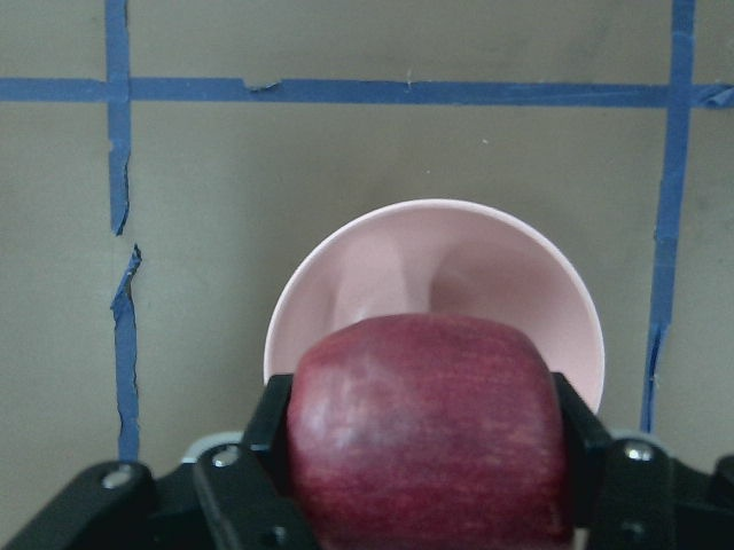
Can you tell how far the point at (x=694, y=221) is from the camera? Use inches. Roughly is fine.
9in, roughly.
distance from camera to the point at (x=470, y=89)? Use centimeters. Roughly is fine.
The depth is 23cm.
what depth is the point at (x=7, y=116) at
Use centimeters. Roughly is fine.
About 23cm from the camera.
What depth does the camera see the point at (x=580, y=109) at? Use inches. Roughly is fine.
Estimated at 9in.
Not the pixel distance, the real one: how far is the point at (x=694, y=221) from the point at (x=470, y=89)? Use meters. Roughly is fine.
~0.12m
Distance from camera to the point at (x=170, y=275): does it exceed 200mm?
yep
